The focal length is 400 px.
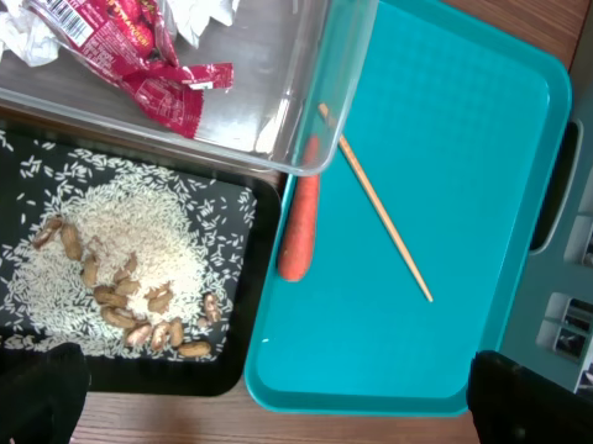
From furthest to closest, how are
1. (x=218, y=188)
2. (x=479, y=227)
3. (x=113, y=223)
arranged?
(x=479, y=227), (x=218, y=188), (x=113, y=223)

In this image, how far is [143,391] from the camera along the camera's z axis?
1.093 feet

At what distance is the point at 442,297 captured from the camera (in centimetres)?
44.9

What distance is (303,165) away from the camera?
0.298 m

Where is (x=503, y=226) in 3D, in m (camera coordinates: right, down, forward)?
(0.235, 0.005, 0.465)

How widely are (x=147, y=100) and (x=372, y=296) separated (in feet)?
0.918

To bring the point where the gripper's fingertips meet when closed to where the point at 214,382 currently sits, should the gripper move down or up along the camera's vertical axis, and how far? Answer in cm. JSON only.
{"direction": "down", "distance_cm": 11.1}

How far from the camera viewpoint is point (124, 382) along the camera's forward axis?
0.329 meters

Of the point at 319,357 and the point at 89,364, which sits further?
the point at 319,357

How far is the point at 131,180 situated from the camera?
31.5 cm

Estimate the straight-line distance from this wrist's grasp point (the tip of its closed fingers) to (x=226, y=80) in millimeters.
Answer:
228

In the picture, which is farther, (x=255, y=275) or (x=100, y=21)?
(x=255, y=275)

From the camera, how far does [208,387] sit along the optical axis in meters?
0.353

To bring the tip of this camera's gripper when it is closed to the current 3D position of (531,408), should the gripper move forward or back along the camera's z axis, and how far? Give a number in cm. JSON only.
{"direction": "back", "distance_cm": 2.0}

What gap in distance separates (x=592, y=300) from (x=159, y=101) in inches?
17.20

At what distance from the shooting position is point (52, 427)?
8.0 centimetres

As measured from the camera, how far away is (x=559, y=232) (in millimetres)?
442

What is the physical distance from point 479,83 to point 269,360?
1.167 feet

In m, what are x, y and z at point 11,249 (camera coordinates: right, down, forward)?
(-0.215, 0.021, 0.291)

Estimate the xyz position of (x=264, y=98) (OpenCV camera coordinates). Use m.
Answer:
(-0.027, -0.106, 0.341)

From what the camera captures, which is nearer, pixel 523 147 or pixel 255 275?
pixel 255 275

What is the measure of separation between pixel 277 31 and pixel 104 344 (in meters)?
0.300

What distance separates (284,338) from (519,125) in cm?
34.4

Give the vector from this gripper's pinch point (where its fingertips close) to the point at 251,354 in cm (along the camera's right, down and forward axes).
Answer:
(-3.7, 8.8, 27.3)

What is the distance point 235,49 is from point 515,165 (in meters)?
0.333

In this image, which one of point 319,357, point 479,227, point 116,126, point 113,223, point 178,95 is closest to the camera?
point 116,126

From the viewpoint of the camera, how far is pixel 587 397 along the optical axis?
50.3 centimetres
